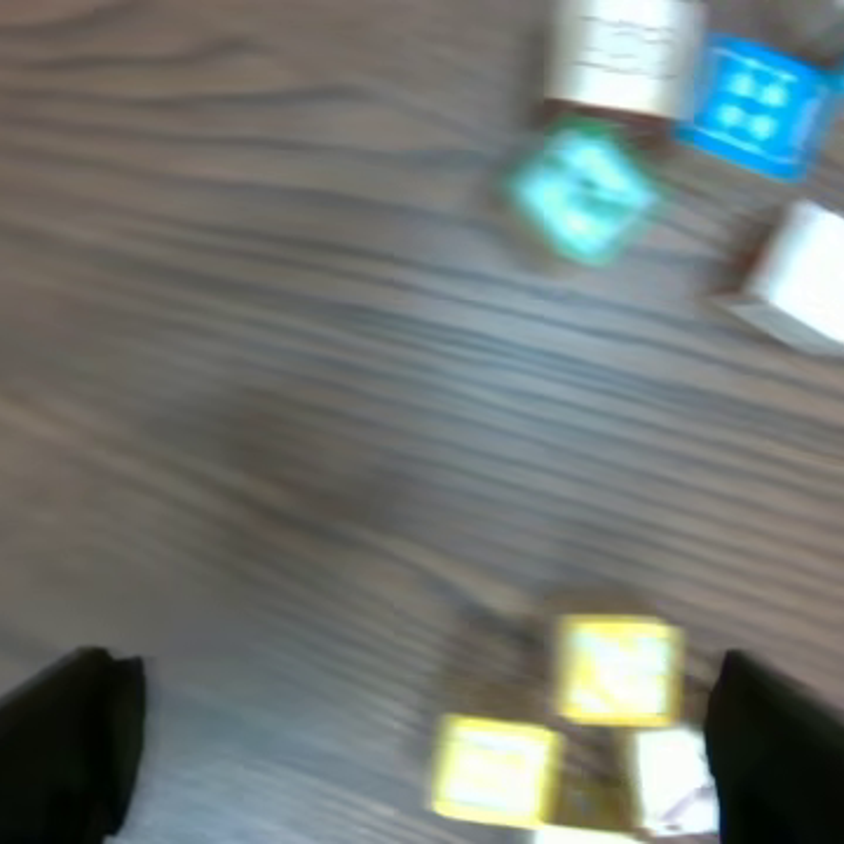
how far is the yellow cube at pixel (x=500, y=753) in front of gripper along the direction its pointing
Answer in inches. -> About 3 in, forward only.
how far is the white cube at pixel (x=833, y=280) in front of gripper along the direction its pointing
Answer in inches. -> About 5 in, forward only.
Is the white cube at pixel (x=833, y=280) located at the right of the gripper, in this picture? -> yes
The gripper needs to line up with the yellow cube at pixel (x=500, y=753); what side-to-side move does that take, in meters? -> My estimate is 0.03 m right.
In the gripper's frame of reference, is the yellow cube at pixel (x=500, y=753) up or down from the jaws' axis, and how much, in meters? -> The gripper should go 0.11 m down.
